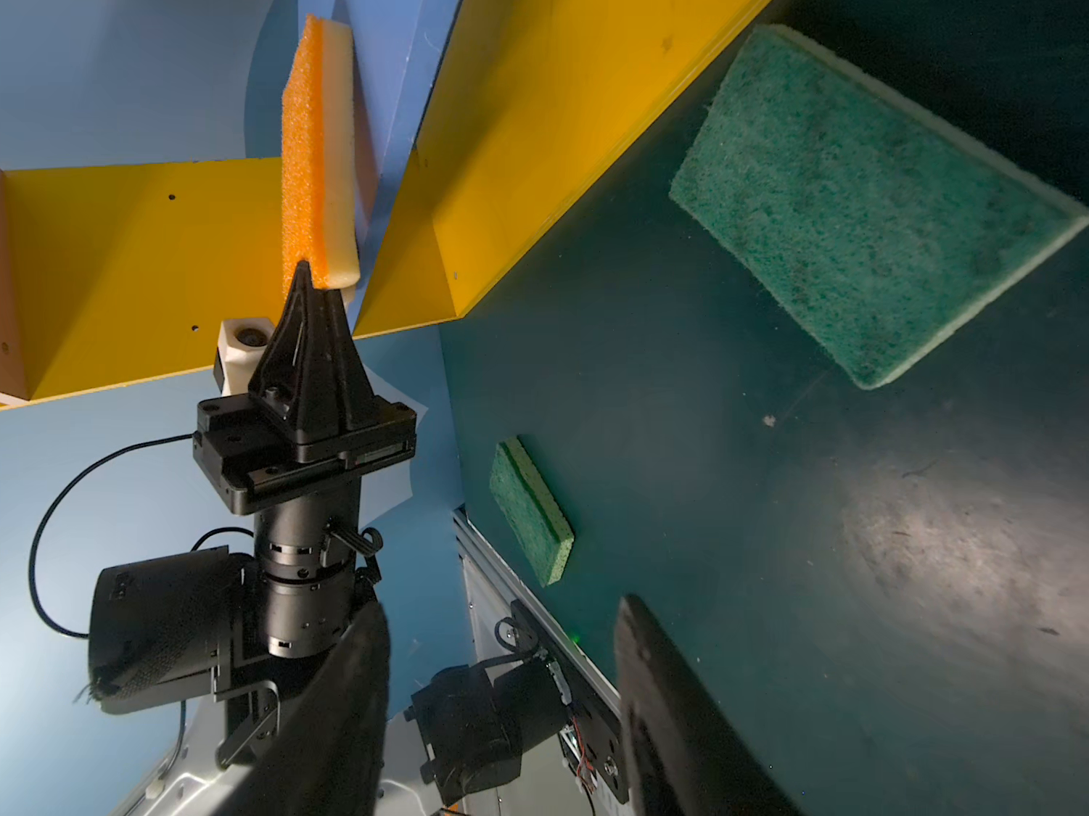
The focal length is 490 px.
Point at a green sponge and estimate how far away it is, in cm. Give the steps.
Position in the image: (882, 223)
Opposite edges: (700, 130), (985, 304)
Apparent span = sqrt((985 - 700)^2 + (304 - 130)^2) = 334 px
Actual span: about 11.4 cm
Distance = focal length * actual span / apparent span = 490 * 11.4 / 334 = 16.7 cm
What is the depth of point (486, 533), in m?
0.65
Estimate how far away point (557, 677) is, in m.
0.48
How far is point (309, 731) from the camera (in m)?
0.06
